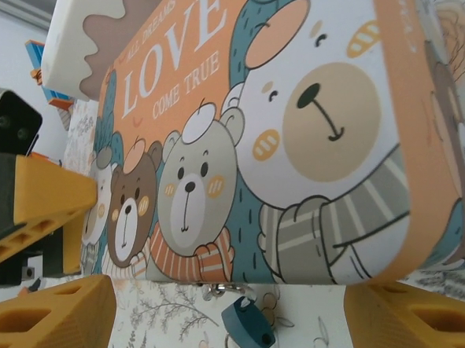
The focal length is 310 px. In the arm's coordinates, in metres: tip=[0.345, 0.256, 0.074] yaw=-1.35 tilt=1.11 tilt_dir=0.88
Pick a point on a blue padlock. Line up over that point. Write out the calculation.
Blue padlock: pixel (247, 326)
Spot straight below the gripper: (230, 289)
Gap right in the image ≈ -0.035 m (measured parallel to the ground, though from here the point appears right of the landing spot)
Gap up in the image ≈ -0.017 m
Image right, in the arm's axes = (cos(yaw), sin(yaw)) = (cos(-1.35), sin(-1.35)) = (0.219, -0.976)
Image up, in the arm's axes = (-sin(yaw), cos(yaw)) = (0.976, 0.219)
Move = gap right * image right + gap up * image up = -0.035 * (0.219, -0.976) + (-0.017) * (0.976, 0.219) = (-0.024, 0.030) m
Goal = tip + move = (0.345, 0.256) + (-0.024, 0.030) = (0.321, 0.286) m
Length of the move = sqrt((-0.024)^2 + 0.030^2) = 0.038 m
Already lined up (within 0.02 m)? 0.038 >= 0.02, so no
